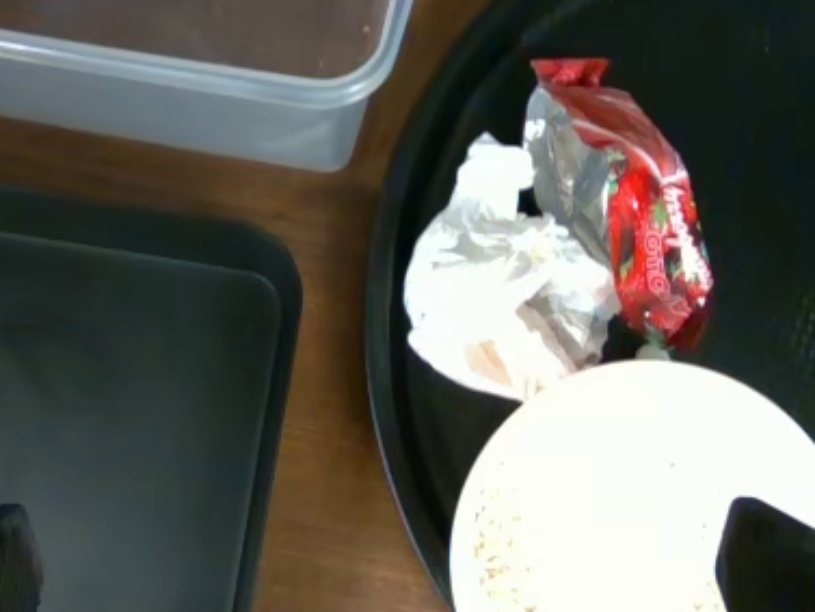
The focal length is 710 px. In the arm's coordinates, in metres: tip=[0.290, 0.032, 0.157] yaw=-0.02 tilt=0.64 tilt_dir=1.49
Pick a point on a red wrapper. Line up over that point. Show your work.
Red wrapper: at (658, 258)
Going straight down, the gripper lands at: (359, 462)
Gap right in the picture ≈ 0.099 m
Gap up in the picture ≈ 0.069 m
Picture right, in the arm's axes = (cos(yaw), sin(yaw)) = (cos(-0.02), sin(-0.02)) = (1.000, -0.020)
Picture up, in the arm's axes = (-sin(yaw), cos(yaw)) = (0.020, 1.000)
Move = gap right × picture right + gap up × picture up = 0.099 × (1.000, -0.020) + 0.069 × (0.020, 1.000) = (0.100, 0.067) m
Goal = tip + move = (0.290, 0.032) + (0.100, 0.067) = (0.390, 0.099) m
Distance to move = √(0.100² + 0.067²) = 0.120 m
Lined up to begin with (within 0.02 m)? 0.120 ≥ 0.02, so no
